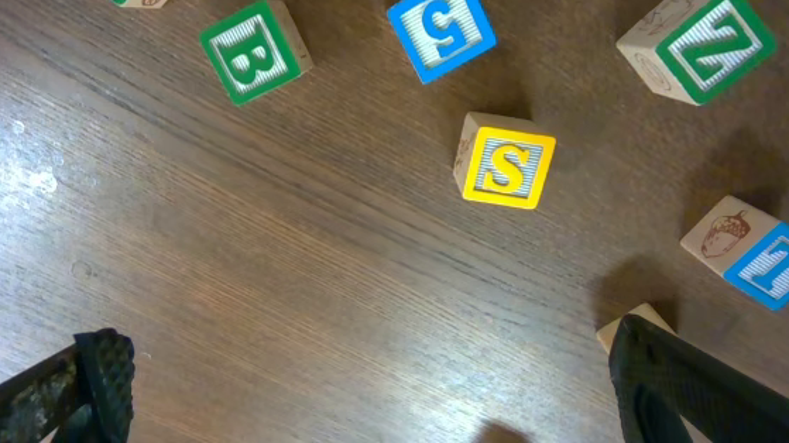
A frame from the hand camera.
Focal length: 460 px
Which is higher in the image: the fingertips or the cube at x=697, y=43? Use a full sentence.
In the image, the cube at x=697, y=43 appears higher than the fingertips.
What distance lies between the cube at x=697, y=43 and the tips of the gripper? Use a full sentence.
The cube at x=697, y=43 lies roughly 15.8cm from the fingertips.
